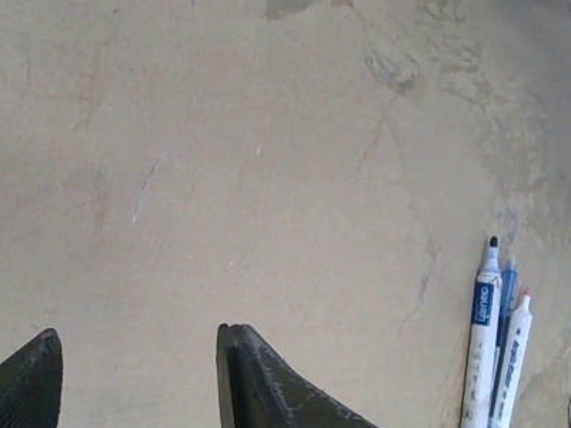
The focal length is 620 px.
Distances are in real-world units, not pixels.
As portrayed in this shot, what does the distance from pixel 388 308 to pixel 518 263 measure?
0.141 metres

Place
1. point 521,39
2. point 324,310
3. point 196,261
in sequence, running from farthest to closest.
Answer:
1. point 521,39
2. point 324,310
3. point 196,261

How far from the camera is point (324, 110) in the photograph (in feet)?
1.098

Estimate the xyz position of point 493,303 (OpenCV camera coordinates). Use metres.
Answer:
(0.131, 0.058, 0.420)

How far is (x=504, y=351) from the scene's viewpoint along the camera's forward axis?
442 millimetres

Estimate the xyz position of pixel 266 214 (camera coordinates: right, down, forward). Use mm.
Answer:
(-11, 1, 307)

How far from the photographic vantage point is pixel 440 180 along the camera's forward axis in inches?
15.85

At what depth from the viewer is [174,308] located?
27.1 cm

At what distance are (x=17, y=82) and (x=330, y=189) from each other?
0.173 meters

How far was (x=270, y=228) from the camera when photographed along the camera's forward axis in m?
0.309

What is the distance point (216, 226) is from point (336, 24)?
133 mm

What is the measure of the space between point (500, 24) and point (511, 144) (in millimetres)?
82

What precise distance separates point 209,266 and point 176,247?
0.066 ft

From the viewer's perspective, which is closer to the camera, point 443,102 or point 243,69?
point 243,69

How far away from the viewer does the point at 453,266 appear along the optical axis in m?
0.413

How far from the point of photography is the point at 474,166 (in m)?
0.428

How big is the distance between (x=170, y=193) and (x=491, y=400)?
0.283m

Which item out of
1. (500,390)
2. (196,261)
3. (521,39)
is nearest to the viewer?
(196,261)

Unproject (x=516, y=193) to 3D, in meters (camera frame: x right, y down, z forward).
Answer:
(0.158, -0.014, 0.462)

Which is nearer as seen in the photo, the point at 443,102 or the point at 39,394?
the point at 39,394

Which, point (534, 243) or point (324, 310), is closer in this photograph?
point (324, 310)

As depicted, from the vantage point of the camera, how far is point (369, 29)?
1.173ft

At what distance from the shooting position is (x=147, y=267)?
10.31 inches
